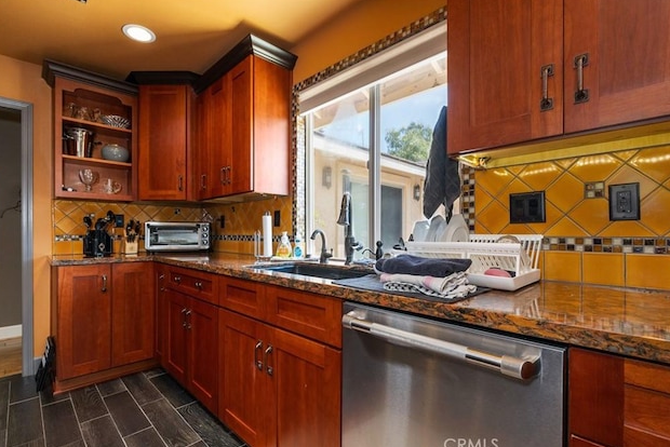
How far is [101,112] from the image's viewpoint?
2.77 meters

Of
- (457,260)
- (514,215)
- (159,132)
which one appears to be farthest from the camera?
(159,132)

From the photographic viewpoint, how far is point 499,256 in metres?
1.13

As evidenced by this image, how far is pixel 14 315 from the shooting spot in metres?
3.31

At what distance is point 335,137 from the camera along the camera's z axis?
2282 mm

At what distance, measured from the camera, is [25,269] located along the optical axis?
2472mm

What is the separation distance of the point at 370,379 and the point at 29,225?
2.91 metres

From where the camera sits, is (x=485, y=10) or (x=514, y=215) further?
(x=514, y=215)

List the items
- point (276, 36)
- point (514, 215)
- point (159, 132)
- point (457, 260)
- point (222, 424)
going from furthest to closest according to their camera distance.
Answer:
1. point (159, 132)
2. point (276, 36)
3. point (222, 424)
4. point (514, 215)
5. point (457, 260)

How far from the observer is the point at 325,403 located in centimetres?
114

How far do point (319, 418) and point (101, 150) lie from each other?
286 centimetres

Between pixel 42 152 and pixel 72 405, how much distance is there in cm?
191

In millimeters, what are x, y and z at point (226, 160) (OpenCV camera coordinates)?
(-798, -465, 2376)

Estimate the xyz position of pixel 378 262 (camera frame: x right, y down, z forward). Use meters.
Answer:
(0.16, 0.14, 1.16)

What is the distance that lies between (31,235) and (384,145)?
275 cm

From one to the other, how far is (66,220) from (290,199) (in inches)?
75.2

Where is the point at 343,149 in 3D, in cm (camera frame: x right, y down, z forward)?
(6, -51, 222)

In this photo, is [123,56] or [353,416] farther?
[123,56]

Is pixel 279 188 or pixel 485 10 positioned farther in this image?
pixel 279 188

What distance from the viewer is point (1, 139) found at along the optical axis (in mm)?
3320

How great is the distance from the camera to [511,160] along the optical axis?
4.29ft

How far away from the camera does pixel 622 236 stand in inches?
42.4

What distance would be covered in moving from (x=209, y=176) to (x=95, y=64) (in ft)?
4.13
